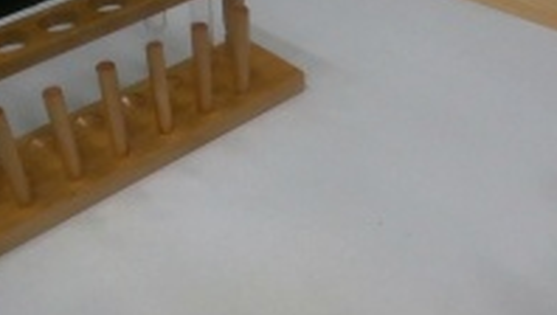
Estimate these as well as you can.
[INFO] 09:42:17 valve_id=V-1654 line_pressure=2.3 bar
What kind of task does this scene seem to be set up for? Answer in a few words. Handling test tubes in a rack
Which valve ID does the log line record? V-1654
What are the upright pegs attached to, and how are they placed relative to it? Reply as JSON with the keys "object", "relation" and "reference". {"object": "upright pegs", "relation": "on", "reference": "wooden base"}
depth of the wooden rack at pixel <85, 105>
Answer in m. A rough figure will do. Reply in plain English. That's 0.40 meters.
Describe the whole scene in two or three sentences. A wooden rack with a row of upright pegs and a rail with round holes stands at the upper left, partly cut off by the edge of the photo. It rests on a plain white surface that fills most of the view. A little clear glassware shows near the top of the rack, and a strip of light brown is visible in the top right corner.
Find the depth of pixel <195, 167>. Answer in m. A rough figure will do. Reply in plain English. 0.36 meters.
